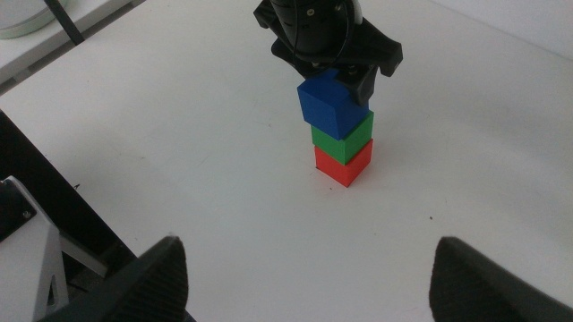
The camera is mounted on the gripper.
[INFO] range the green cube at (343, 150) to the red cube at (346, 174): 0.049 m.
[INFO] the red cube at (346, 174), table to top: 0.049 m.
